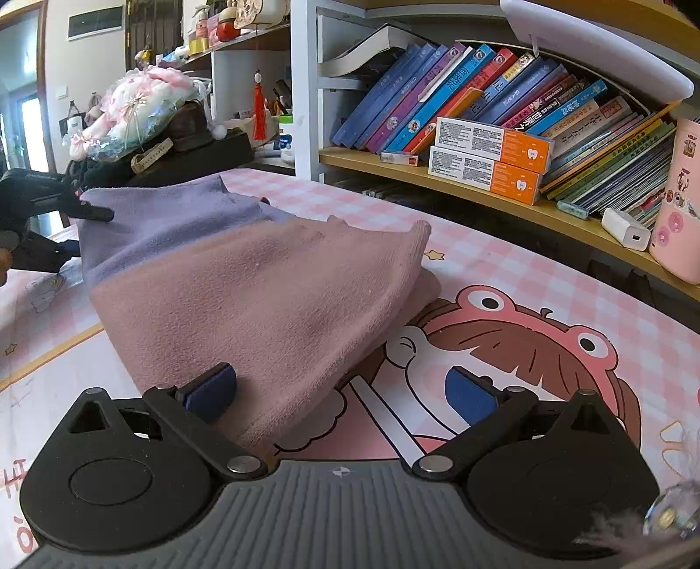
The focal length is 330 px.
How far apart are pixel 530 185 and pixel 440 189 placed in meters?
0.115

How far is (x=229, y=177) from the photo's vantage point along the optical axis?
0.557 meters

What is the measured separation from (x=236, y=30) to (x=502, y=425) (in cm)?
84.4

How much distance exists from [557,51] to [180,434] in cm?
45.8

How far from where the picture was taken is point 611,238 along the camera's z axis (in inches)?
10.30

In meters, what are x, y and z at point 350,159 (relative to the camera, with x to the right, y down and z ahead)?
(0.017, -0.205, 0.475)

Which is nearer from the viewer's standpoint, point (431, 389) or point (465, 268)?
point (431, 389)

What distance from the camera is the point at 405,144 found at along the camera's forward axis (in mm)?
460

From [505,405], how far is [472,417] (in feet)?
0.105

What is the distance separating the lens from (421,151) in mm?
440

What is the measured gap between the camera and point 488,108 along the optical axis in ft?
1.160

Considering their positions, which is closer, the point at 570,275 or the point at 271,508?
the point at 271,508

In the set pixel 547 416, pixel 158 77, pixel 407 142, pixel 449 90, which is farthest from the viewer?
pixel 158 77

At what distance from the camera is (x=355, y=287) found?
0.155m

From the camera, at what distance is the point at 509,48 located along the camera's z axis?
0.958ft

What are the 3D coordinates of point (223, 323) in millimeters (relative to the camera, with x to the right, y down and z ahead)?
(-53, 14, 142)

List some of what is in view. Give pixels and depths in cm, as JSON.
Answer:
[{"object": "garment", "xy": [263, 298], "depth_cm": 15.2}, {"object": "pink checked tablecloth", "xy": [503, 272], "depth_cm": 27.6}]

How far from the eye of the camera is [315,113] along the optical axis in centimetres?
45.7
